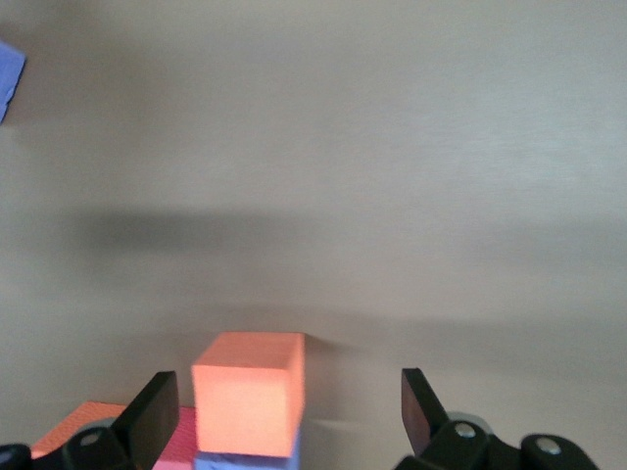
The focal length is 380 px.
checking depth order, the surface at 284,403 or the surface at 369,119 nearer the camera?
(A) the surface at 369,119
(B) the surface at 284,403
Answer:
(B)
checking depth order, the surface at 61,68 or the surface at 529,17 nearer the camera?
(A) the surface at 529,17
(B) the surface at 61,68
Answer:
(A)
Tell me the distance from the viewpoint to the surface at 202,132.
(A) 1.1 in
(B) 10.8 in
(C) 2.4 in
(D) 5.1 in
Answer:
(B)
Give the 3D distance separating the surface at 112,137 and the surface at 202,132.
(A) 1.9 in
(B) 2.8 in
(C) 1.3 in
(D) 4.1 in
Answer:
(B)
